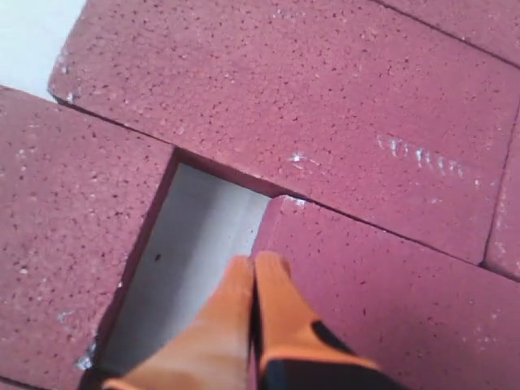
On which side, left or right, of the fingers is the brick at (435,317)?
right

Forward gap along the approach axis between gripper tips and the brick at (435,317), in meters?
0.066

